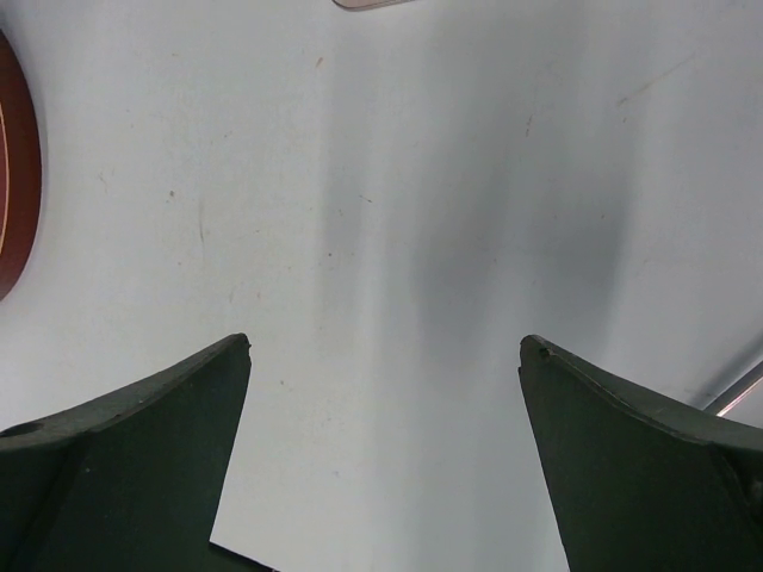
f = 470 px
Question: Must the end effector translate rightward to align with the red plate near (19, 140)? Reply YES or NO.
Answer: NO

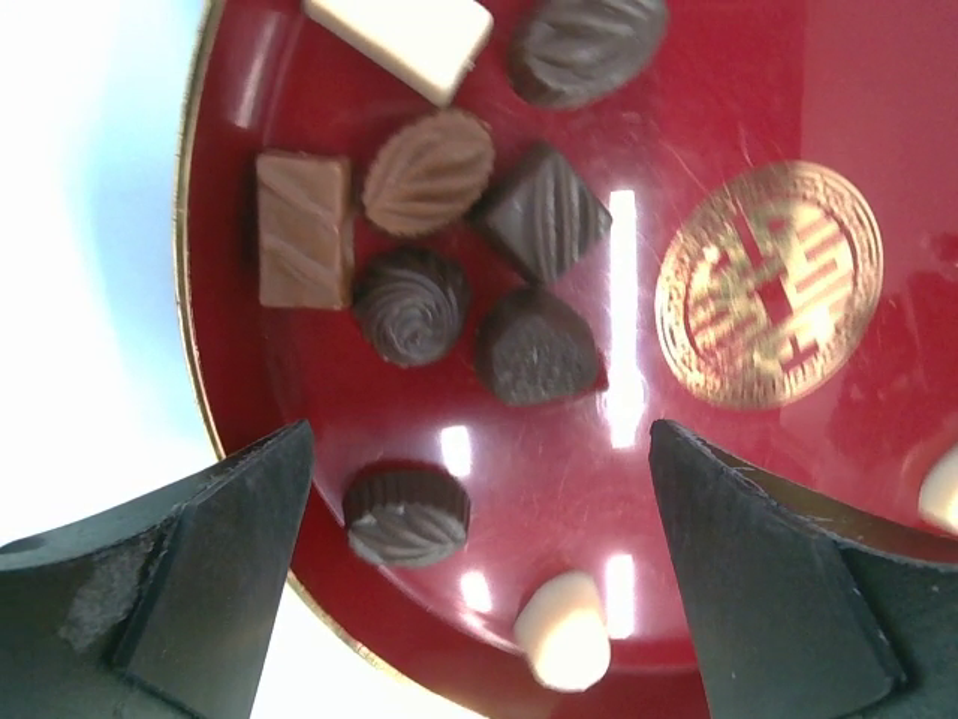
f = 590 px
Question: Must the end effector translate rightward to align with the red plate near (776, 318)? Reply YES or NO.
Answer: YES

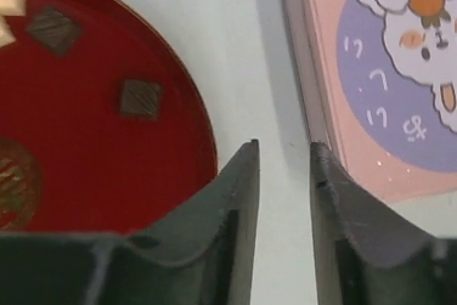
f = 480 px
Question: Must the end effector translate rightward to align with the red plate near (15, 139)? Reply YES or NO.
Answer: NO

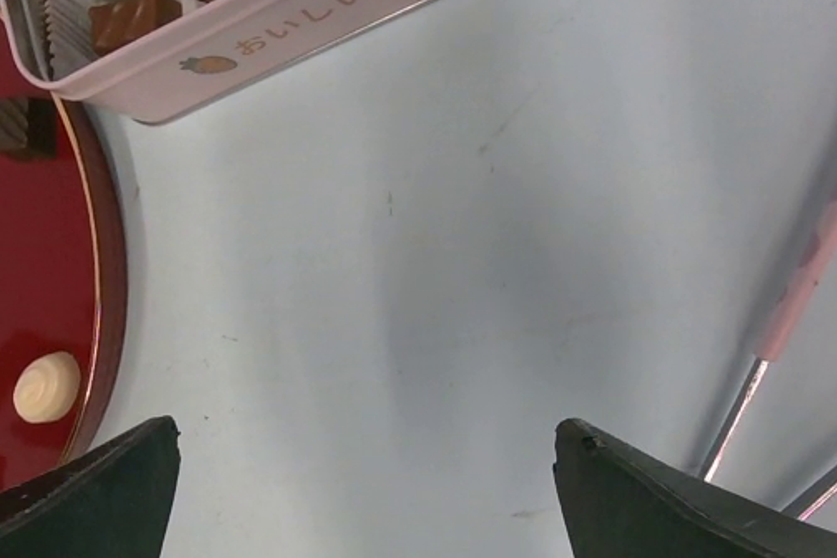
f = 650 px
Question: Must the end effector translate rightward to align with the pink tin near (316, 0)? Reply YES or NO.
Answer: NO

